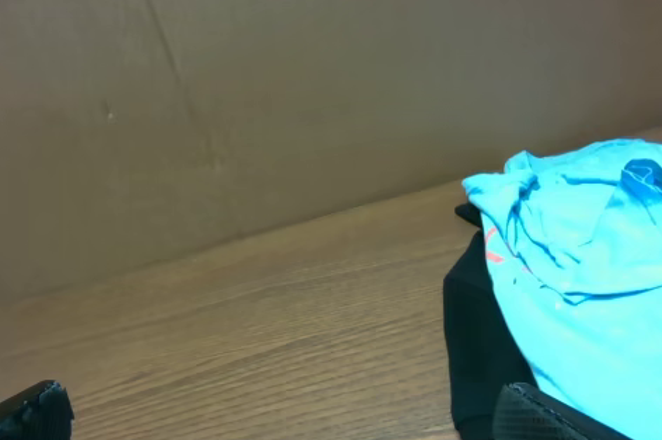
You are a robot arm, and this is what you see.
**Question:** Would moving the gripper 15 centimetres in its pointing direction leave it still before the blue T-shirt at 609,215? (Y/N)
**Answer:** Y.

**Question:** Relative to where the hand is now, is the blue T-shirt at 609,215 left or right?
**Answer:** Right.

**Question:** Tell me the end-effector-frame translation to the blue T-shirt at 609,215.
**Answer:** 27.5 centimetres to the right, 6.8 centimetres down and 28.7 centimetres forward.

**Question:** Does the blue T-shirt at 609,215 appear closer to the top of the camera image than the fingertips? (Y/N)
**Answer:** Y.

